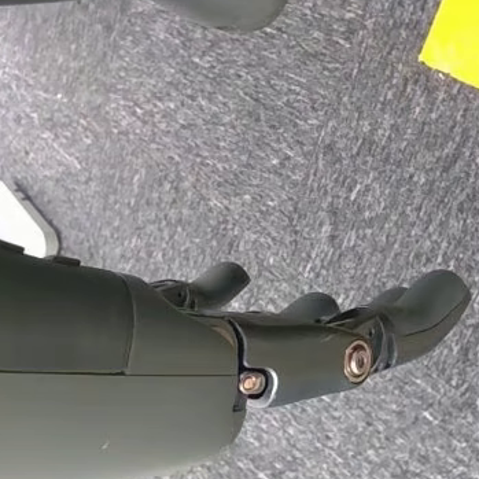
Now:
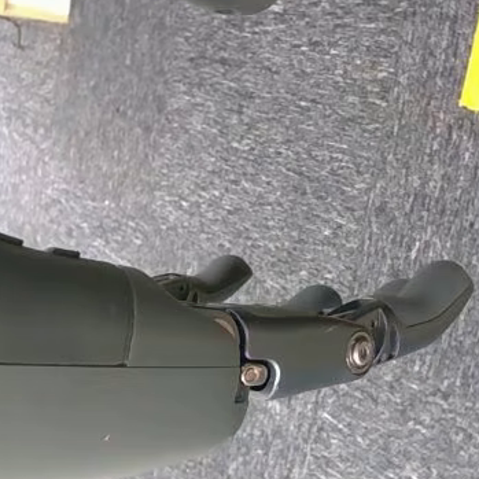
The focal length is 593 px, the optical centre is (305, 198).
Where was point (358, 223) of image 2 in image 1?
[306, 157]
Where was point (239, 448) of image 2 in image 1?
hidden
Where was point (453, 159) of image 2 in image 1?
[404, 112]
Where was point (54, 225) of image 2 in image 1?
[2, 110]
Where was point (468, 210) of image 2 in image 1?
[410, 163]
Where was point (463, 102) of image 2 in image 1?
[422, 57]
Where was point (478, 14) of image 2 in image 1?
out of view
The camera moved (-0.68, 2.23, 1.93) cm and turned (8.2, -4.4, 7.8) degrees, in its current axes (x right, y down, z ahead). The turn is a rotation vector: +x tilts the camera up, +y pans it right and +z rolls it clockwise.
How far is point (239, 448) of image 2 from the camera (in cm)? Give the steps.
Match in image 1: hidden, so can't triangulate
Depth ≈ 91.3 cm
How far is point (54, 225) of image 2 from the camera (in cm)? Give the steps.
Match in image 1: (2, 110)
Lens distortion: small
Without the rotation = (2, 110) rotated by (-8.2, 4.4, -7.8) degrees = (56, 234)
Shift in y = 234 - 225 = 9 px, too small to triangulate
Depth ≈ 142.0 cm
